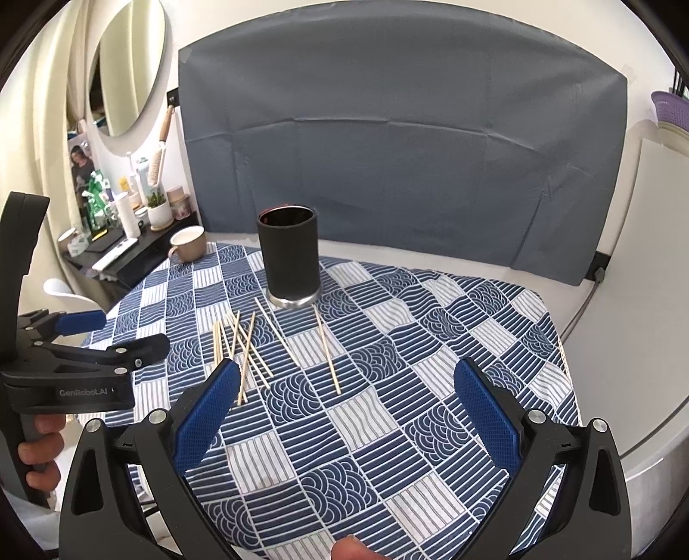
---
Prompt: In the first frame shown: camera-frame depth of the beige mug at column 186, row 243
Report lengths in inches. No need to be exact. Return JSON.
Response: {"answer_in": 23}

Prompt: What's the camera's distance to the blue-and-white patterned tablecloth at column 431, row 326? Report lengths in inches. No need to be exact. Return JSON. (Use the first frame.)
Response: {"answer_in": 18}

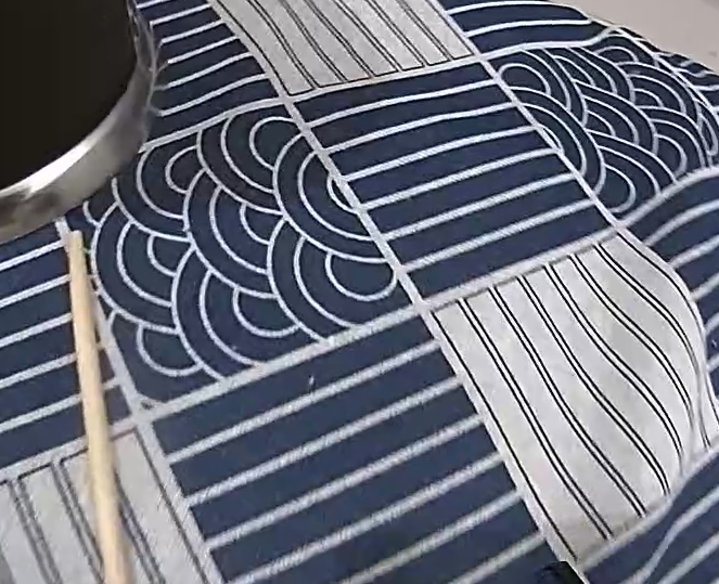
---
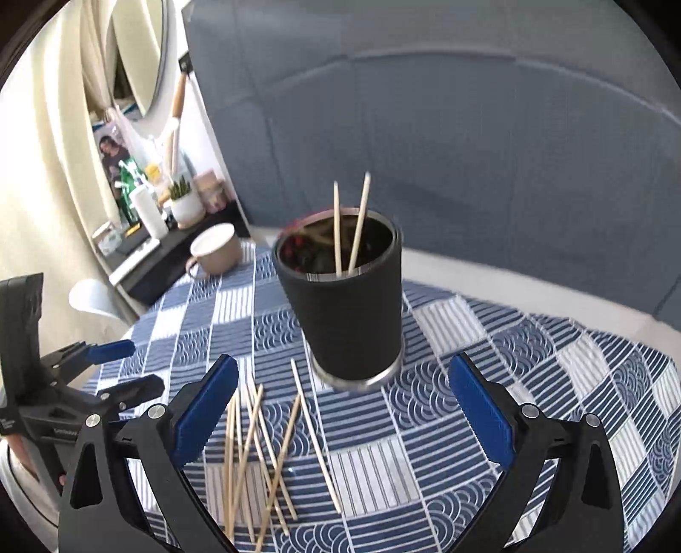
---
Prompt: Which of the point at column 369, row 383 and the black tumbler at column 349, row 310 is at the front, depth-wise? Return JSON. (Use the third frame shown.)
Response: {"answer": "black tumbler at column 349, row 310"}

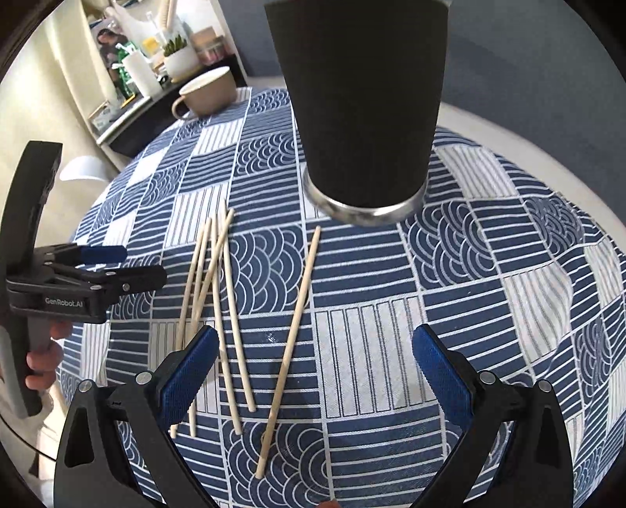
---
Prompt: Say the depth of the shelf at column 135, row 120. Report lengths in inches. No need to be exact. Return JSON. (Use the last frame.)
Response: {"answer_in": 13}

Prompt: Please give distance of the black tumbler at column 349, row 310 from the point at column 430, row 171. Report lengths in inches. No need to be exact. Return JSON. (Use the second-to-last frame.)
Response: {"answer_in": 9}

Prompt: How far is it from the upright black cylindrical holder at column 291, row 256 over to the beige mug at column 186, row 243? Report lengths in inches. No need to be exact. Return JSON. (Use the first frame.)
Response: {"answer_in": 14}

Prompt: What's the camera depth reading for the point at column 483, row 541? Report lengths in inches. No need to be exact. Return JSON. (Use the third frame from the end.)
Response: {"answer_in": 6}

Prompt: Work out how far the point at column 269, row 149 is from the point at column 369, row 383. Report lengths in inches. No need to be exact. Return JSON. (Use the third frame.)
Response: {"answer_in": 17}

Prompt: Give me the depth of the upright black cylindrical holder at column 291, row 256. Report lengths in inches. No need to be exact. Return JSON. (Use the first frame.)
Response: {"answer_in": 17}

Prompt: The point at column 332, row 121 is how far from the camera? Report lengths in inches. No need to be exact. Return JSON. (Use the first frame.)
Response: {"answer_in": 20}

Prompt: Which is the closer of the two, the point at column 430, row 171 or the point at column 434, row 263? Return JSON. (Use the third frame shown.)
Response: {"answer": "point at column 430, row 171"}

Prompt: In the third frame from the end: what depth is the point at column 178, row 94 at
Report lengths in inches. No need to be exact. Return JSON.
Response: {"answer_in": 7}

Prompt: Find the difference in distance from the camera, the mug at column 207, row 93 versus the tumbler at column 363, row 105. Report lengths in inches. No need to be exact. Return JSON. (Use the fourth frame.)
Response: {"answer_in": 8}

